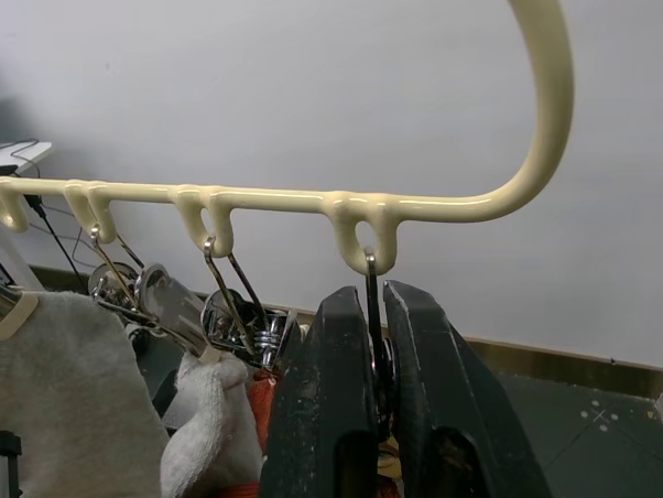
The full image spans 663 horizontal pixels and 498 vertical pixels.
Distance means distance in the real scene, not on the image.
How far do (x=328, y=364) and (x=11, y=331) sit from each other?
0.182 m

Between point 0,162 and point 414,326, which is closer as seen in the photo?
point 414,326

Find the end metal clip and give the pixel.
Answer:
[369, 281]

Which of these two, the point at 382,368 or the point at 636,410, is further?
the point at 636,410

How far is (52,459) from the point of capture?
7.99 inches

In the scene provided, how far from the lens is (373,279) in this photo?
101 millimetres

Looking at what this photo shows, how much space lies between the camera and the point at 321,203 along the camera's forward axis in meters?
0.110

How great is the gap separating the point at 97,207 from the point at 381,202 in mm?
113

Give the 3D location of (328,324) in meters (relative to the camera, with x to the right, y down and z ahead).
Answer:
(0.000, 0.014, 0.078)

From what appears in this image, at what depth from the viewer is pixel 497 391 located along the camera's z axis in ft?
0.216

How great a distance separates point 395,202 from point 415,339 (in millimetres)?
39

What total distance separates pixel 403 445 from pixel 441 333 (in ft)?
0.064

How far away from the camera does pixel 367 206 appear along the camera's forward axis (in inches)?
4.06

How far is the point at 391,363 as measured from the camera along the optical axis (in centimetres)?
8.0

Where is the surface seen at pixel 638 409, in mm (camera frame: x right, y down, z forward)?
(691, 361, 953)

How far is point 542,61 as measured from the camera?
3.01 inches

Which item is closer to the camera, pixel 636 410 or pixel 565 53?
pixel 565 53

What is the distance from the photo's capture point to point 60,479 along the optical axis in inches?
8.31
